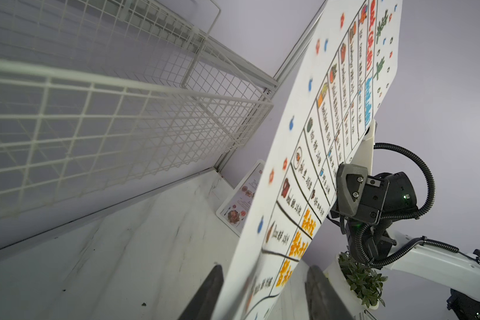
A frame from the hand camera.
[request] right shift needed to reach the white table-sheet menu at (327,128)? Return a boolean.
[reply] true
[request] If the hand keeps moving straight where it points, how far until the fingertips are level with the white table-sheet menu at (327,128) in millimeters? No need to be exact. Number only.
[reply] 69
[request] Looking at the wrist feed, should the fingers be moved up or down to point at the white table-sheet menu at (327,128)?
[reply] up
